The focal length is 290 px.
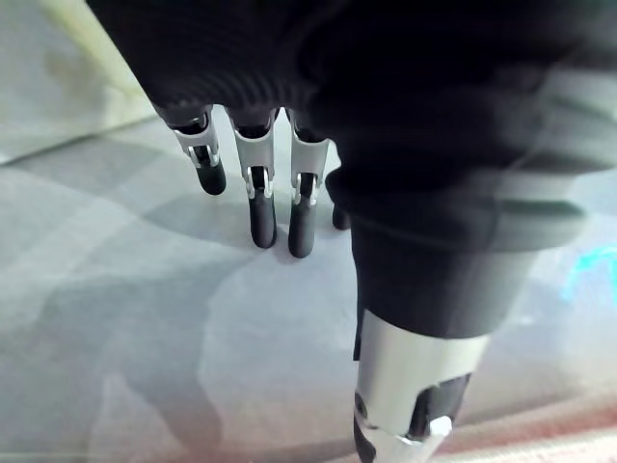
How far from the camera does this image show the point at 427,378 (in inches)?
2.58

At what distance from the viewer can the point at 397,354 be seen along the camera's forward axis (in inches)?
2.60

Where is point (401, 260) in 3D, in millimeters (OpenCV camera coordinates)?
(18, 4, 61)

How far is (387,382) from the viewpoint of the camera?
69 mm

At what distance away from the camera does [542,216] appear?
54 mm

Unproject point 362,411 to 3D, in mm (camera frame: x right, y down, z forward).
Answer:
(13, 47, 80)

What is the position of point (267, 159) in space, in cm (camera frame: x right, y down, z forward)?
(-2.3, -4.0, 14.1)

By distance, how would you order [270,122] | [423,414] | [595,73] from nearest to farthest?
[595,73], [423,414], [270,122]

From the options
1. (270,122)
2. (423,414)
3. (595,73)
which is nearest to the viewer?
(595,73)

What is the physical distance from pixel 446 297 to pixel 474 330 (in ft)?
0.034

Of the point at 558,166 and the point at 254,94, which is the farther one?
the point at 254,94

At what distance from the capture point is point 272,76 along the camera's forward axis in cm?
6.5

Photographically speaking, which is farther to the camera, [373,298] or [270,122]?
[270,122]

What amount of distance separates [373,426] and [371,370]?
1.7 cm

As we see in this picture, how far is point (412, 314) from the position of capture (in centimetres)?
6.4

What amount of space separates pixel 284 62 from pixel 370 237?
41mm

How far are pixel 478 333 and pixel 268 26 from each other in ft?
0.244

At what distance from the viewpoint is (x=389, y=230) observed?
0.059m

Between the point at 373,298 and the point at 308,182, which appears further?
the point at 308,182

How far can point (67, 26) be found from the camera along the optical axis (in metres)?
0.116

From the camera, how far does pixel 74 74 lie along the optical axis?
13.9 centimetres
